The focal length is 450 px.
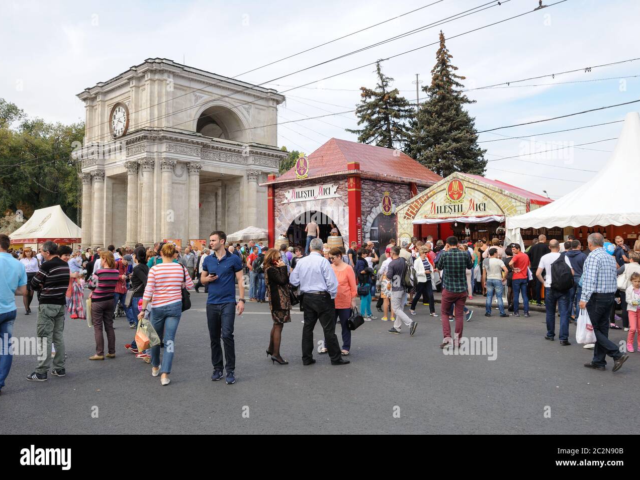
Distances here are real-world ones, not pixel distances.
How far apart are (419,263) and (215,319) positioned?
7.08m

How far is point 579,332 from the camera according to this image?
7.08 meters

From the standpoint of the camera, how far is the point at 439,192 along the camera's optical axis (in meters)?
17.9

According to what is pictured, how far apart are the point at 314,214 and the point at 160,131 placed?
15840 mm

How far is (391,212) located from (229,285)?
1561 cm

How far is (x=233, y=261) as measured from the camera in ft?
20.6

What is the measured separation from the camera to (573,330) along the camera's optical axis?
31.1ft

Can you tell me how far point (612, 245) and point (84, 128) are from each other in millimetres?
52310

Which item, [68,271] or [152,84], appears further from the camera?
[152,84]

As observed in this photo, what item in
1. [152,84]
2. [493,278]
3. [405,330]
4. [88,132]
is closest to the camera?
[405,330]

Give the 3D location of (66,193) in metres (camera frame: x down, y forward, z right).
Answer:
(-5.14, 49.14, -27.87)

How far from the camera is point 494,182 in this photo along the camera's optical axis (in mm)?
18924

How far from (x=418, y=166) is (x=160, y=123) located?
19.9 meters

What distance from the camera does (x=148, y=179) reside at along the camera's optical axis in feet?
107

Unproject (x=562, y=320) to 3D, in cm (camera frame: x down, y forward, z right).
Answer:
(151, 831, 453)

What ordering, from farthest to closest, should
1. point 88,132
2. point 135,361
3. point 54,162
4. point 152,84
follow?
point 54,162 > point 88,132 > point 152,84 > point 135,361

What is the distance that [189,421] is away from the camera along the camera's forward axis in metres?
4.57

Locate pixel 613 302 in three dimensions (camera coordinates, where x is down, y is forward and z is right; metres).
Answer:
(0.93, 6.60, 4.36)

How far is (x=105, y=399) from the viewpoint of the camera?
5.36 meters

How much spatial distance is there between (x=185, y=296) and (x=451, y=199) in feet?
43.6

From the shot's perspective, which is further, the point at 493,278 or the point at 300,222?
the point at 300,222

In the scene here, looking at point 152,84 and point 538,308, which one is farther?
point 152,84
